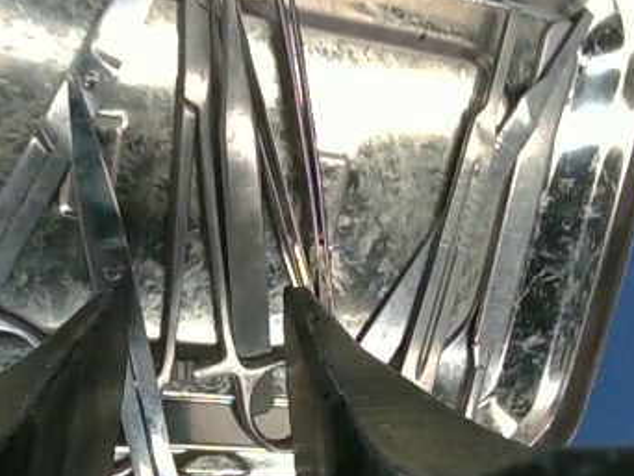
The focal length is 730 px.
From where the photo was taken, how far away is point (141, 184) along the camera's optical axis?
0.587ft

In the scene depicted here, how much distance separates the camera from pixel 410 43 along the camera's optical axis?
0.192 m

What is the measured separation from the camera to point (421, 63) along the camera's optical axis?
0.194m

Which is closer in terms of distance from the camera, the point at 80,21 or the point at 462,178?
the point at 80,21

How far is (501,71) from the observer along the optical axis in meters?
0.202

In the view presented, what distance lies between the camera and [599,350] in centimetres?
22.9

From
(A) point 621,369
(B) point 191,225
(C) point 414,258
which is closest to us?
(B) point 191,225

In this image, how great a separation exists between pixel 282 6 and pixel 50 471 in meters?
0.131

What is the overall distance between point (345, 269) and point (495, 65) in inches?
2.75

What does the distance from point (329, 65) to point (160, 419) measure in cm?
10.4

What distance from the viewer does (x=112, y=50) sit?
0.168 meters

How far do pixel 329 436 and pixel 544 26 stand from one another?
157 millimetres

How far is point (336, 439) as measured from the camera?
79 mm

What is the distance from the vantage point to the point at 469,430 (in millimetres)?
81

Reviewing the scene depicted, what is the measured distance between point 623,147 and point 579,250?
1.30 inches

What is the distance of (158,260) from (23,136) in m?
0.046

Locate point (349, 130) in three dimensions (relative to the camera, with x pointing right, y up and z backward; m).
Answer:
(0.008, 0.029, -0.193)

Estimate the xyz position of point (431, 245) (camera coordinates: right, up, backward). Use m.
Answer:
(0.032, -0.002, -0.210)

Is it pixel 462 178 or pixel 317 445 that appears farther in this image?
pixel 462 178

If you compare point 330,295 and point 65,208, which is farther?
point 330,295

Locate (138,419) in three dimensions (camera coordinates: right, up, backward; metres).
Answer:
(-0.047, -0.047, -0.189)

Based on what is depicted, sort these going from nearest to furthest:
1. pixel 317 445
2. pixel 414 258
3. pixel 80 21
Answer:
pixel 317 445 < pixel 80 21 < pixel 414 258

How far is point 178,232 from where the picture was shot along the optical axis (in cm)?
18.4
